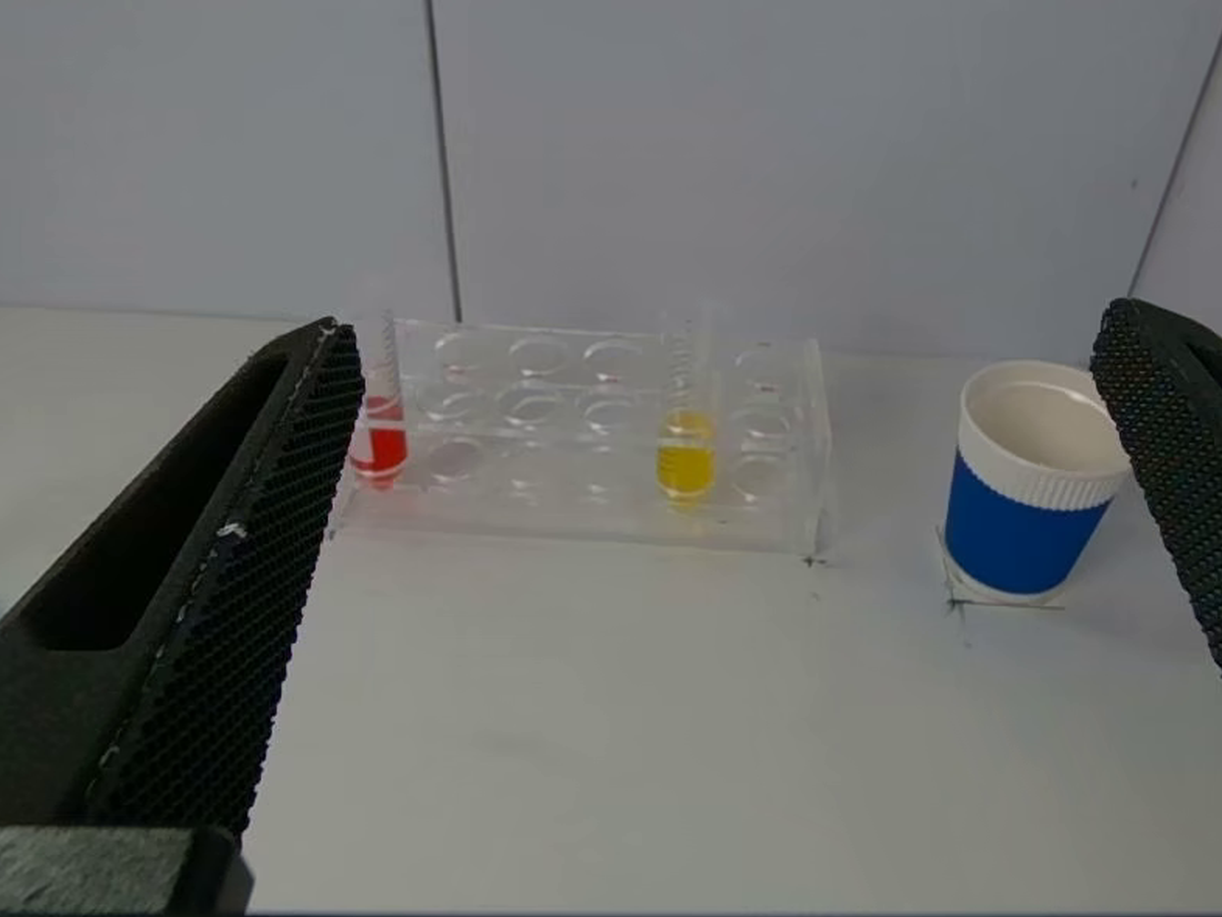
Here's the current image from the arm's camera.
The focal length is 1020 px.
i wonder if the blue-sleeved paper cup is wider than 2 inches -> yes
Need the blue-sleeved paper cup's length. -> 4.3 inches
